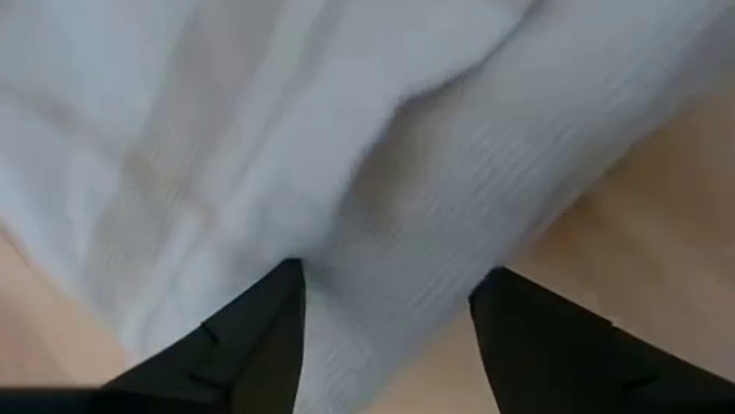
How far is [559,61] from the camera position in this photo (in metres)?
0.097

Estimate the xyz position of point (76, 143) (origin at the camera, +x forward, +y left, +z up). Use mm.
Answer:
(169, 101, 22)

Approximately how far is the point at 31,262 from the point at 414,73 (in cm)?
19.6

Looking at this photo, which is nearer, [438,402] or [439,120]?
[439,120]

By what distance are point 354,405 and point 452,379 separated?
1.23 inches

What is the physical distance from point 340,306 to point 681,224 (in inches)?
3.07

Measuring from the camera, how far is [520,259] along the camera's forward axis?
0.412 ft

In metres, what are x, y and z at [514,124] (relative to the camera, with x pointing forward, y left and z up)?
(0.100, -0.029, 0.016)

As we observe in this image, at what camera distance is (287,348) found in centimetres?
8.1

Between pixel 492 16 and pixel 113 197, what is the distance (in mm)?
134

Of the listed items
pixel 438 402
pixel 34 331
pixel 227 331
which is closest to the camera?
pixel 227 331

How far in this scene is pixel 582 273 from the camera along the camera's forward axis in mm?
121

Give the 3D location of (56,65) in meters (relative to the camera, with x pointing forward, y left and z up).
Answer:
(0.164, 0.105, 0.048)

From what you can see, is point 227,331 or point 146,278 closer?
point 227,331

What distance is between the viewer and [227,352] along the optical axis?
0.063 m

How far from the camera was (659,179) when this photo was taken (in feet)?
0.355

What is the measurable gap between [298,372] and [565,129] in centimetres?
6.8

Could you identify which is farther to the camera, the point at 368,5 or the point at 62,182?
the point at 62,182

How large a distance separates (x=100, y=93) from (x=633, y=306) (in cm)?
16.5

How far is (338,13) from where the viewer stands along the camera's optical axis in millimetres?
118

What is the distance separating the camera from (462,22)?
4.12 inches

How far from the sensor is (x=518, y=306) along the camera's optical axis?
8.6 cm

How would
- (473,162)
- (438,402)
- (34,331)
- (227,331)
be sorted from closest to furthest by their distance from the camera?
(227,331), (473,162), (438,402), (34,331)
